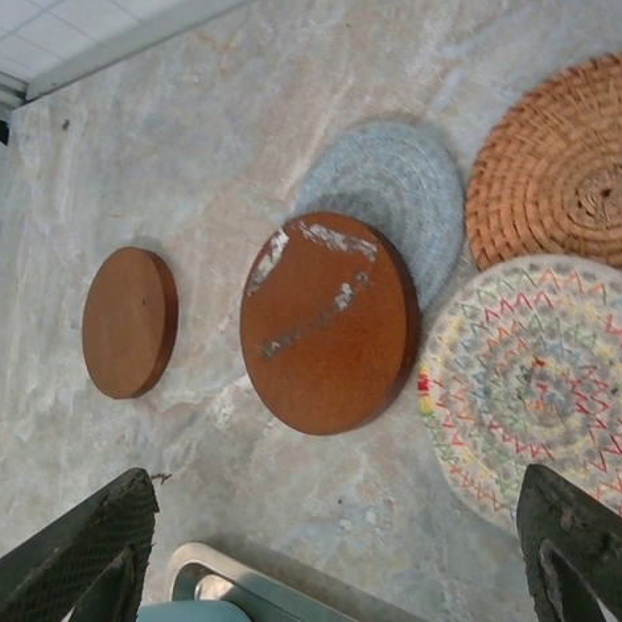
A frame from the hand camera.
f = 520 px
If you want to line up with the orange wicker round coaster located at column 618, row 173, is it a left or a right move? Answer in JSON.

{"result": "right"}

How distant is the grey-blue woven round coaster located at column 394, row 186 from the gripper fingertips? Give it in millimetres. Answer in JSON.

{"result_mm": 179}

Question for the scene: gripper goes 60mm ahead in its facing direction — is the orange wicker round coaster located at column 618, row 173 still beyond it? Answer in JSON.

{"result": true}

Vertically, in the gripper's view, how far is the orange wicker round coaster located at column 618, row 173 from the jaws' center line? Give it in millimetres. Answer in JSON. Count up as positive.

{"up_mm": 34}

